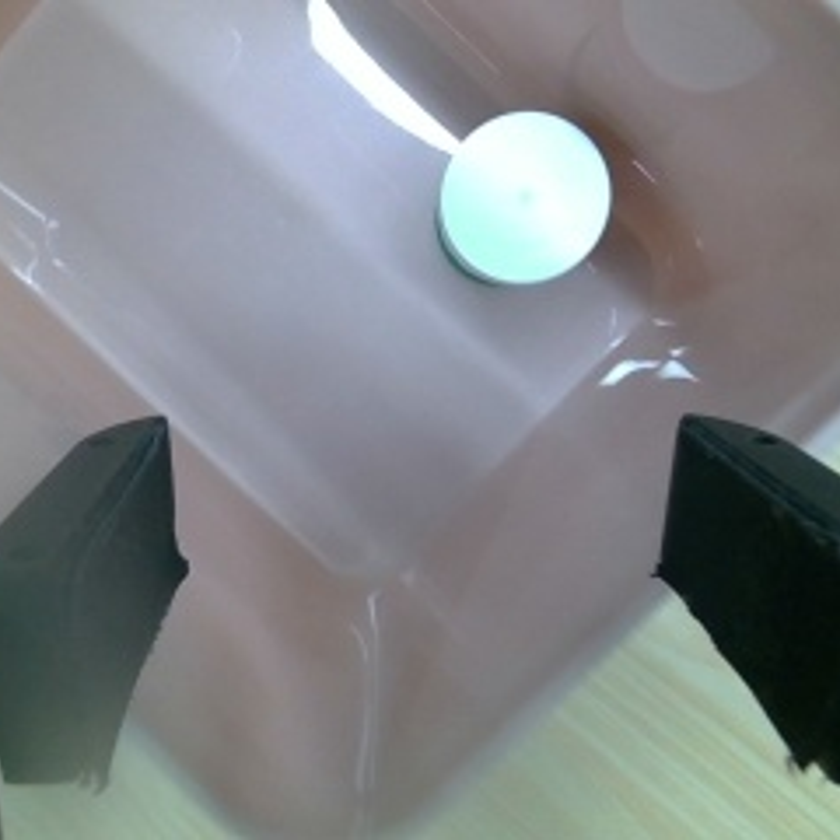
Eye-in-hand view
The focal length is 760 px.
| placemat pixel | Not visible |
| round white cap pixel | (523, 197) |
